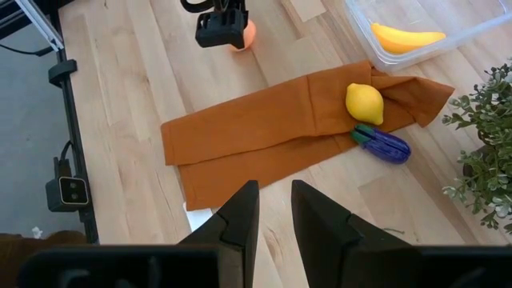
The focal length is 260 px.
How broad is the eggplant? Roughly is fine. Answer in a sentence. It measures about 3 centimetres.
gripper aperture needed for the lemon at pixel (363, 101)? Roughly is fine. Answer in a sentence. My estimate is 5 centimetres.
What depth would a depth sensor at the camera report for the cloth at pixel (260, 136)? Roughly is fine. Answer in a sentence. It's roughly 38 centimetres from the lens.
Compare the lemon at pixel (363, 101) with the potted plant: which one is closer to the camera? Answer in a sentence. The potted plant is closest.
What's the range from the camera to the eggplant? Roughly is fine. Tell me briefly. Approximately 32 centimetres.
